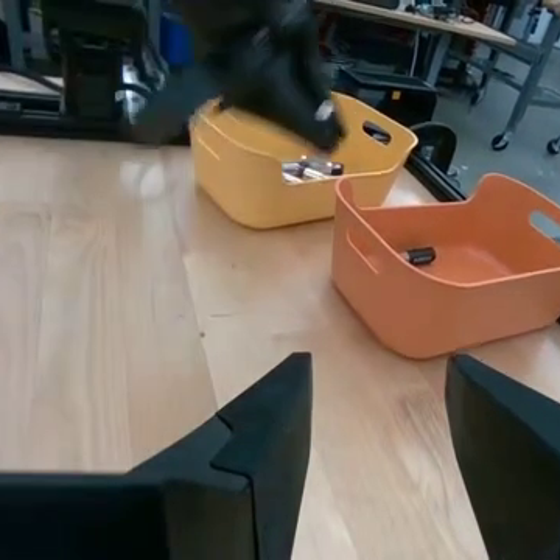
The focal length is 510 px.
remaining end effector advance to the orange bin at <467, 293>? approximately 20.1cm
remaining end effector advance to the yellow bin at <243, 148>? approximately 31.6cm
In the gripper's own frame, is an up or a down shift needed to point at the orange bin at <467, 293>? down
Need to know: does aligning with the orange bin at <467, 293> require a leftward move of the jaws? no
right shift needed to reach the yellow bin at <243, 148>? no
